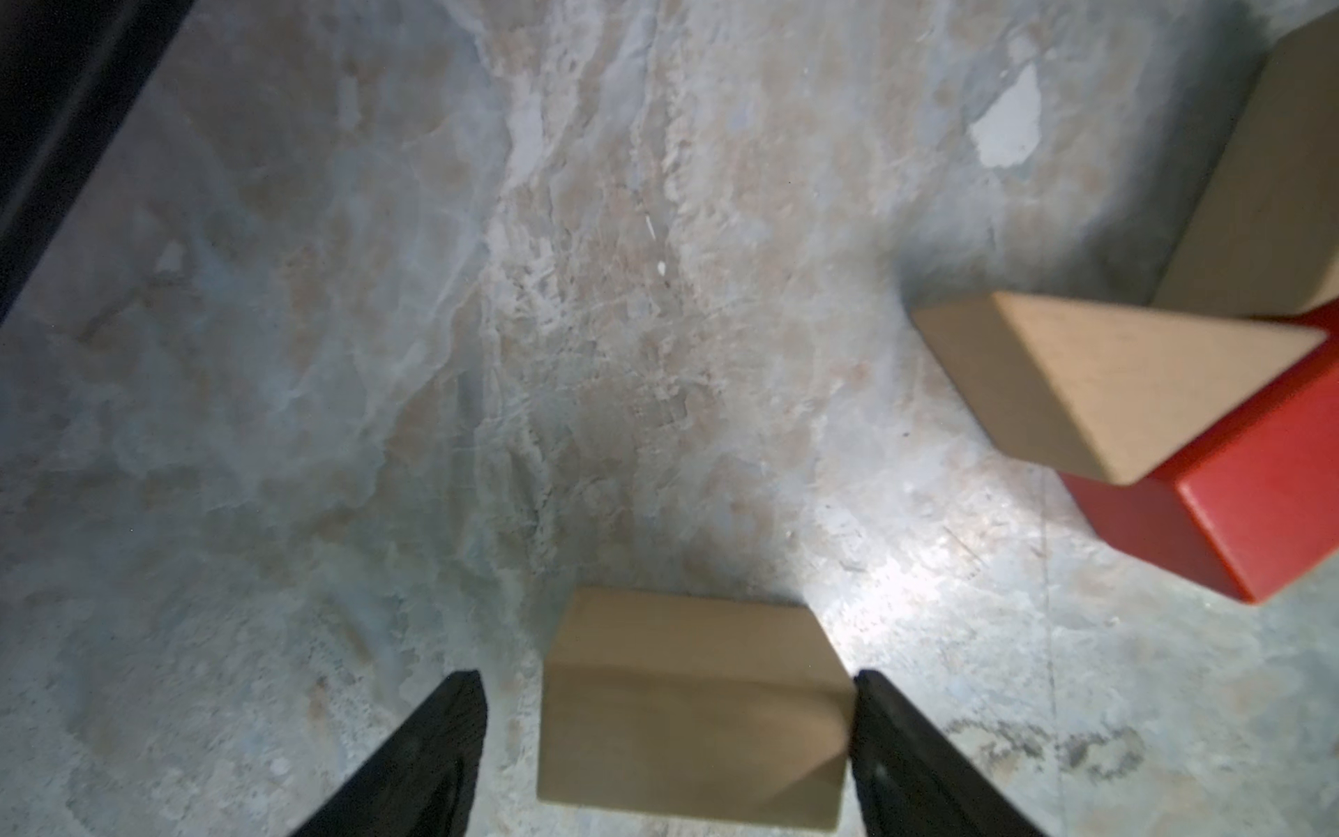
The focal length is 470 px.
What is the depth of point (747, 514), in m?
0.112
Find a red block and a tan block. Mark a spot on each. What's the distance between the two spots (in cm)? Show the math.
Red block: at (1206, 495), depth: about 8.3 cm
Tan block: at (699, 695), depth: about 8.6 cm
Difference across the image: about 9.6 cm
Depth difference = 8.6 - 8.3 = 0.3 cm
Distance = sqrt(difference across the image^2 + depth difference^2) = sqrt(9.6^2 + 0.3^2) = 9.6 cm
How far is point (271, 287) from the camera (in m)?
0.108
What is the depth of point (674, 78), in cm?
10.0
